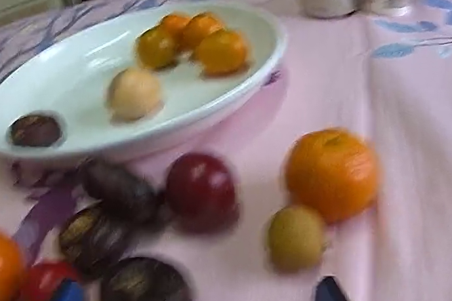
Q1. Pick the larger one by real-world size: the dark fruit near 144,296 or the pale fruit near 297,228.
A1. the dark fruit

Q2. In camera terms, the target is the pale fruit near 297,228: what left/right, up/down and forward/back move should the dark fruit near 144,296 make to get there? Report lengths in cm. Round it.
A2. right 6 cm, up 3 cm, forward 1 cm

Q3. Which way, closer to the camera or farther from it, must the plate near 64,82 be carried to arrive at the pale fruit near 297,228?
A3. closer

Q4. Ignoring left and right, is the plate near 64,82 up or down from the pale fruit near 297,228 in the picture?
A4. up

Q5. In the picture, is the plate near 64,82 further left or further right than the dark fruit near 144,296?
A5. left

